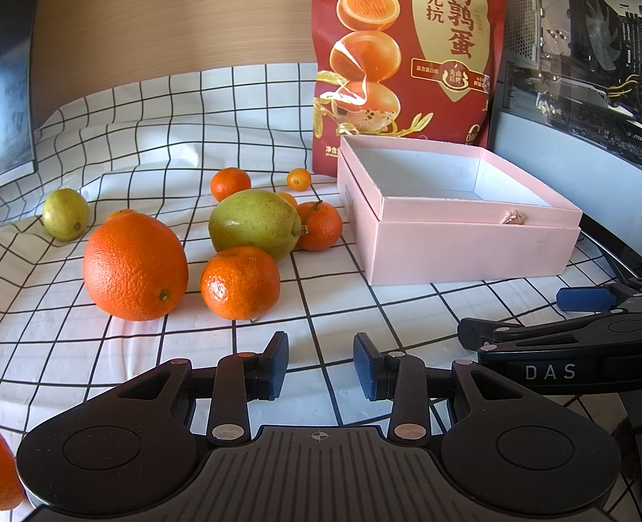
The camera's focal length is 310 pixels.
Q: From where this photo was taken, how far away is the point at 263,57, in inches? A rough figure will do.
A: ~15 in
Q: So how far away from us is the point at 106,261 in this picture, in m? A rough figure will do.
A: ~0.15 m
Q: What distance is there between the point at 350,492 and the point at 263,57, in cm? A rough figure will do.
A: ~48 cm
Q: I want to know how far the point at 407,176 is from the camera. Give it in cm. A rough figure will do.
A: ~37 cm
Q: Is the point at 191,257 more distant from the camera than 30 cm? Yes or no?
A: No
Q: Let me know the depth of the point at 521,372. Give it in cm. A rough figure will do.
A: ~11 cm
